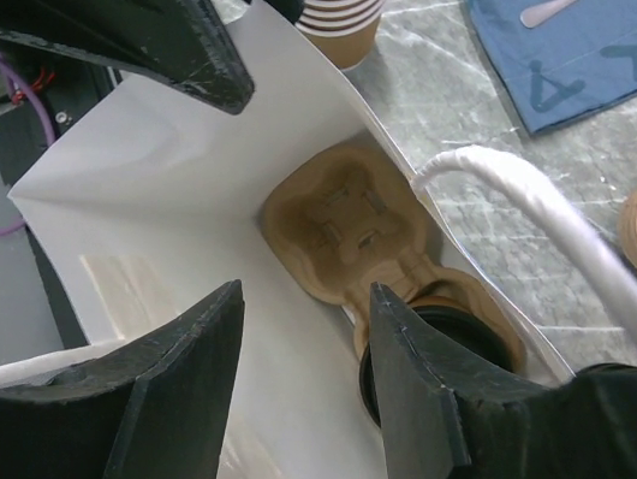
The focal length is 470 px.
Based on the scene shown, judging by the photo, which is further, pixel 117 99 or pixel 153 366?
pixel 117 99

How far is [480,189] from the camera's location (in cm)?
40.4

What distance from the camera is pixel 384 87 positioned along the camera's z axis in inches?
16.61

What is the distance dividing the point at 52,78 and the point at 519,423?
51.4 centimetres

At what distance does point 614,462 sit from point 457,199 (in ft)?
1.28

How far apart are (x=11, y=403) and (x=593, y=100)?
45.8cm

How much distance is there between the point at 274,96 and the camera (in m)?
0.20

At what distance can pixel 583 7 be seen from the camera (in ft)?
1.34

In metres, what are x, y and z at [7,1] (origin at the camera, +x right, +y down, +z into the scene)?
(-0.078, -0.060, 0.117)

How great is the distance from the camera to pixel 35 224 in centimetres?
18.5

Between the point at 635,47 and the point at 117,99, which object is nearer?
the point at 117,99

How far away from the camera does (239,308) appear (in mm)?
145

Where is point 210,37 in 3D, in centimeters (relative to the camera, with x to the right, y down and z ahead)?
(-2.7, -5.1, 11.9)

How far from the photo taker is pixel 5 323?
0.43 m

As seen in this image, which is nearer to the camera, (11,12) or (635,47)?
(11,12)

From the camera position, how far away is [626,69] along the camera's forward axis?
0.40 meters

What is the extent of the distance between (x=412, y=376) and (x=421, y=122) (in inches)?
14.43

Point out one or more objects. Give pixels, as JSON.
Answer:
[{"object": "open bag", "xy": [168, 190]}, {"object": "coffee cup", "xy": [456, 329]}, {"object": "carrier", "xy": [341, 220]}]
